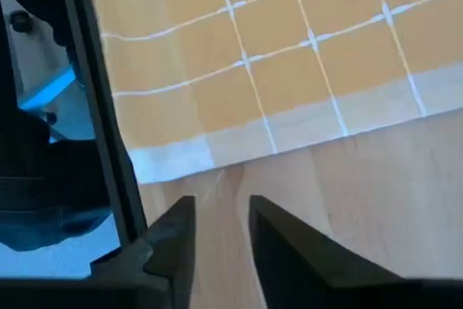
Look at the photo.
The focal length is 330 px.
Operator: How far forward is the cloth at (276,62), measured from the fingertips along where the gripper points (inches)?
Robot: Approx. 3.0 inches.
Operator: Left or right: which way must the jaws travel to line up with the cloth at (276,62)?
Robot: Right, judging by the image.
